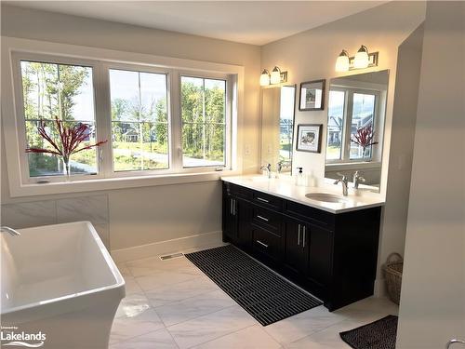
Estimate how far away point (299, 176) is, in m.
3.441
